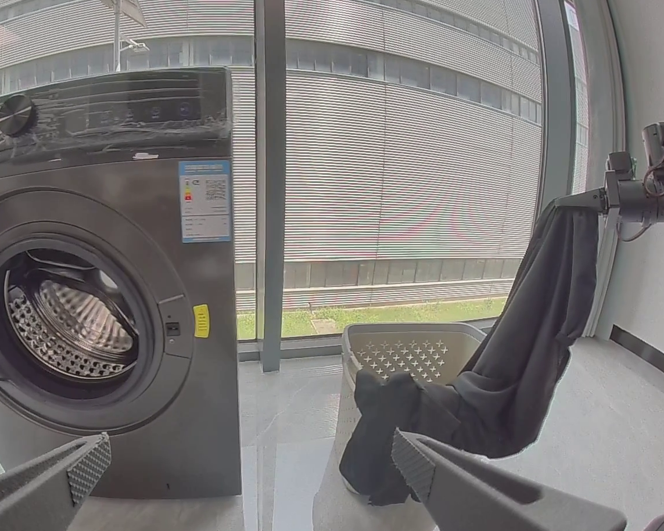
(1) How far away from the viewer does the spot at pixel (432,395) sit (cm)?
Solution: 52.5 cm.
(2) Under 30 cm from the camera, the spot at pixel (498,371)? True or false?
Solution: False.
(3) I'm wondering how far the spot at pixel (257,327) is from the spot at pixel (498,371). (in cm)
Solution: 83.2 cm.
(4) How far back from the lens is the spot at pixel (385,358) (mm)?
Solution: 792 mm.
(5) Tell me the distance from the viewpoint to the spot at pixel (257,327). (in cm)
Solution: 111.7 cm.
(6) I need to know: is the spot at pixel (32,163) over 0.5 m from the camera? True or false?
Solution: False.
